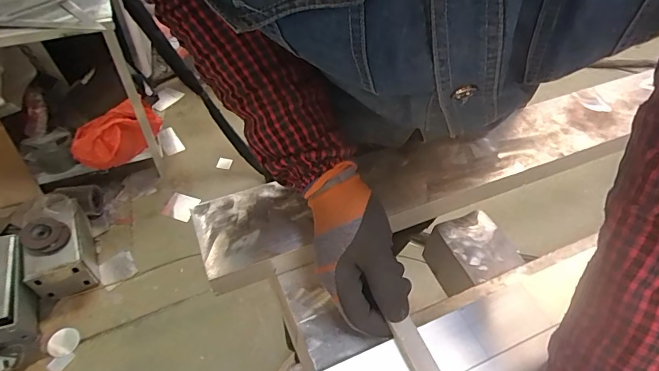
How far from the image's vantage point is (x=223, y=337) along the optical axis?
113.8 cm

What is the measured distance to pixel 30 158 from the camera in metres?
1.30

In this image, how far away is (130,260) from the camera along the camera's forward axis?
4.206 ft

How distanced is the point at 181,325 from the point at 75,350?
0.27 m

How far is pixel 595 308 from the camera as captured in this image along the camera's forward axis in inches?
11.68

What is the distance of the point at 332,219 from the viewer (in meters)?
0.39

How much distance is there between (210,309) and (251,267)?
819mm

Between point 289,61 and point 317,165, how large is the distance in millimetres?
106

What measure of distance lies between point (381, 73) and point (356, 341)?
282 millimetres

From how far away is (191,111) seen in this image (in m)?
1.71

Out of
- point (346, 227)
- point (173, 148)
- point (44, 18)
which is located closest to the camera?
point (346, 227)

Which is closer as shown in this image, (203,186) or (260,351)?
(260,351)

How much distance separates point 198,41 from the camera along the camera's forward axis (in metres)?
0.39

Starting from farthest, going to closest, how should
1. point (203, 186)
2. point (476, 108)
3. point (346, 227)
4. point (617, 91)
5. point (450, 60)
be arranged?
1. point (203, 186)
2. point (617, 91)
3. point (346, 227)
4. point (476, 108)
5. point (450, 60)

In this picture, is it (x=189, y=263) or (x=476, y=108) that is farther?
(x=189, y=263)

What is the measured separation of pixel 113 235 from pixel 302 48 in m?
1.26

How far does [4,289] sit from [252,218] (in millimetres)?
944

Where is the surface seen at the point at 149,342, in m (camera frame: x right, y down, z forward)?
(-0.487, 0.423, 1.128)

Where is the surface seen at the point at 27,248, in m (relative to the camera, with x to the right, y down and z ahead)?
(-0.800, 0.168, 1.107)

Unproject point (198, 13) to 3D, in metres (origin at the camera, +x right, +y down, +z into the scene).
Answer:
(-0.119, -0.157, 0.381)

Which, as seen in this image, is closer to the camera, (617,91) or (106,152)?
(617,91)

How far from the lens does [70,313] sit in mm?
1160

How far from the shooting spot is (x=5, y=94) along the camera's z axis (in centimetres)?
120.6
